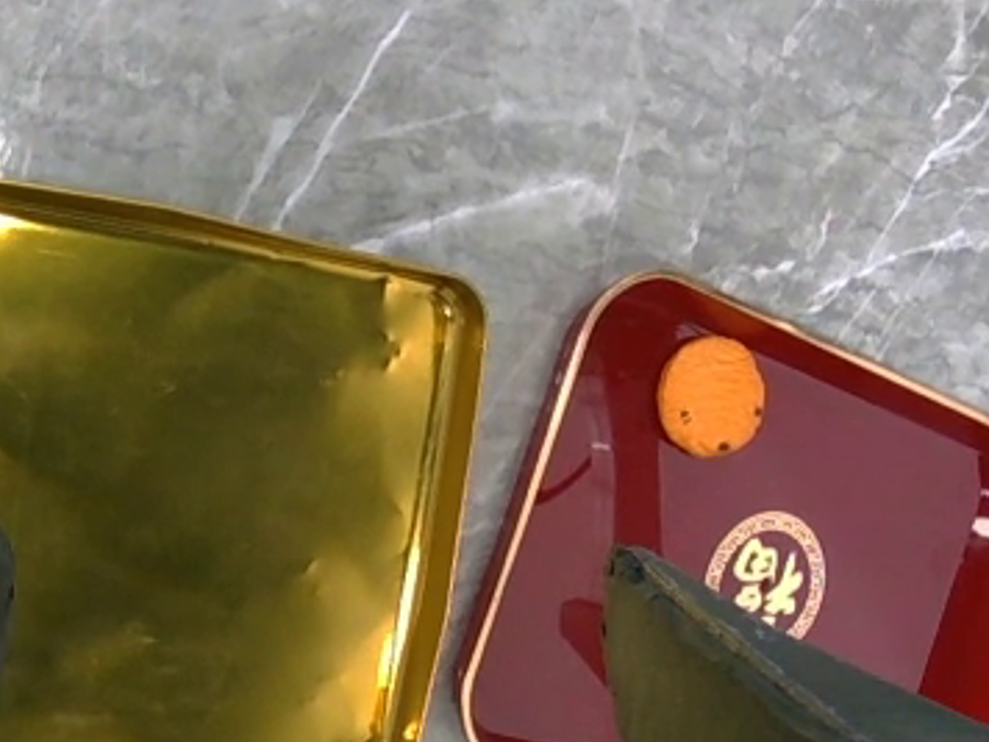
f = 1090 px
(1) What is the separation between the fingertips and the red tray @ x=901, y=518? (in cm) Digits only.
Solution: 34
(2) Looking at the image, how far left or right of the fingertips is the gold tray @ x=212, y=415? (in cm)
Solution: 3 left
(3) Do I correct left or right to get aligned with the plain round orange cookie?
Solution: right
